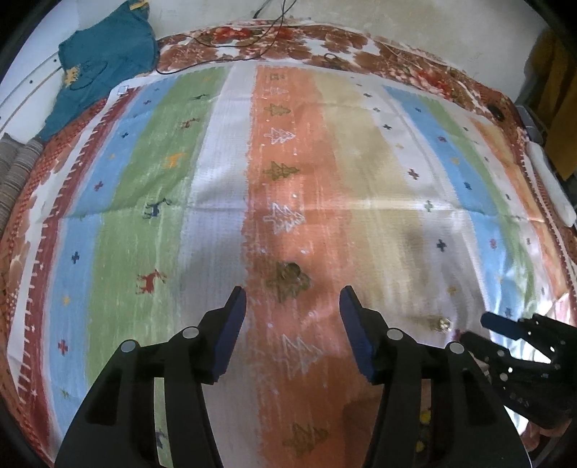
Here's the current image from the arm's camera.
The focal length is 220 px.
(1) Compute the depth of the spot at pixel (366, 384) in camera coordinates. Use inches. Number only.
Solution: 6.4
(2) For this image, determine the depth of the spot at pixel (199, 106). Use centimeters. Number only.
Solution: 30.4
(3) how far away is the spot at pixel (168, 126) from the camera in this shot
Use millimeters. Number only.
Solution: 279
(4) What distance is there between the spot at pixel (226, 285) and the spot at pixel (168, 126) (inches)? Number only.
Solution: 10.8
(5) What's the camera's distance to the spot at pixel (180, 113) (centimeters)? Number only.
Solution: 29.5
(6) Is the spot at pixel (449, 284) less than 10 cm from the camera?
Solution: No.
